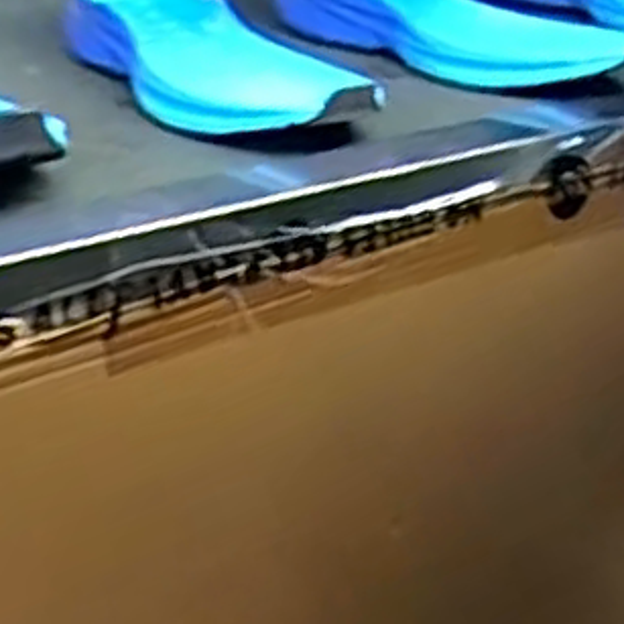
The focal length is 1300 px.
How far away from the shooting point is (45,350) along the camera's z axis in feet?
1.647

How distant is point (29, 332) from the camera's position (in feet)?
1.647

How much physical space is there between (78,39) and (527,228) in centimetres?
28.2

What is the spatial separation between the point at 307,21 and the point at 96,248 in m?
0.388

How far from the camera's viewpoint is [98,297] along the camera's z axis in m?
0.517

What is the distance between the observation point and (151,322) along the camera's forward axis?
53.3 cm

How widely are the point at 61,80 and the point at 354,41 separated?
0.192 metres

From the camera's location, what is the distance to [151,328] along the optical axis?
0.533 metres

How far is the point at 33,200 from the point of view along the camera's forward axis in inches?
22.67

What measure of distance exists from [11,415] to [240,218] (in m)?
0.128

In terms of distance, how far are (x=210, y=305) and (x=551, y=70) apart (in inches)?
12.08

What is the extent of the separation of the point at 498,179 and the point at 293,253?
0.453 feet

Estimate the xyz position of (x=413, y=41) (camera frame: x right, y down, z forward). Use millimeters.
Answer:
(62, -165, 798)

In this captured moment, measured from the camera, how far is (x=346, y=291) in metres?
0.605

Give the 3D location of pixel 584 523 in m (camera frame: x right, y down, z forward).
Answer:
(0.184, 0.143, 0.888)

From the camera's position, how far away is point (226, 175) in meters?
0.609

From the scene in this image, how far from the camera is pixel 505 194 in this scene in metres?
0.665

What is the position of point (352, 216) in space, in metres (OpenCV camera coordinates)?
(0.019, -0.045, 0.616)
